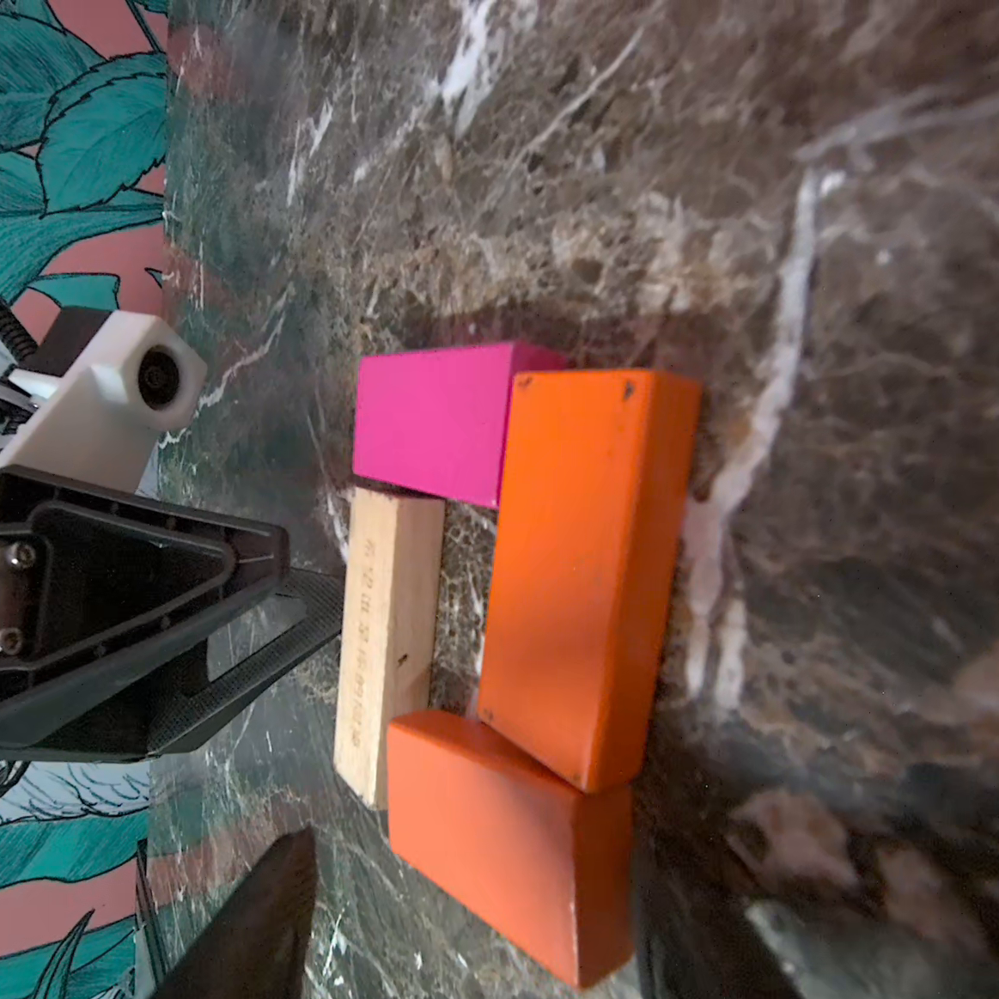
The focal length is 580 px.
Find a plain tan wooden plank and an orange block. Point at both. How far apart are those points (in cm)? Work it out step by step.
Plain tan wooden plank: at (392, 585), depth: about 13.8 cm
Orange block: at (598, 456), depth: about 8.8 cm
Offset in the image plane: about 4.4 cm
Depth offset = 13.8 - 8.8 = 5.0 cm
Straight-line distance = sqrt(offset in the image plane^2 + depth offset^2) = sqrt(4.4^2 + 5.0^2) = 6.7 cm
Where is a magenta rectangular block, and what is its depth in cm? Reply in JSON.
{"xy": [432, 398], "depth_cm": 12.2}
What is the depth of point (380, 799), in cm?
14.5
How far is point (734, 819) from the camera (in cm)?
8.6
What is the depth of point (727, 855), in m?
0.087
